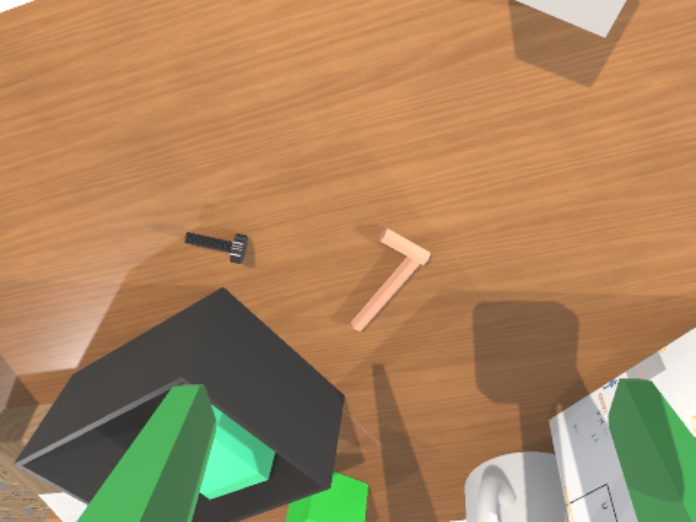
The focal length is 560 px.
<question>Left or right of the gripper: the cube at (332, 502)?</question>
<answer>left</answer>
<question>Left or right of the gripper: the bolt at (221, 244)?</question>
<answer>left</answer>
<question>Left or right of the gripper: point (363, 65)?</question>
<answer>left</answer>
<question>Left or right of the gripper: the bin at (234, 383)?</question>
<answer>left</answer>
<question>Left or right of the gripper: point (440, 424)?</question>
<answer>right</answer>
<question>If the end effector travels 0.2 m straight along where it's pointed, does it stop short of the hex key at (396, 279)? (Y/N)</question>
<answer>N.</answer>
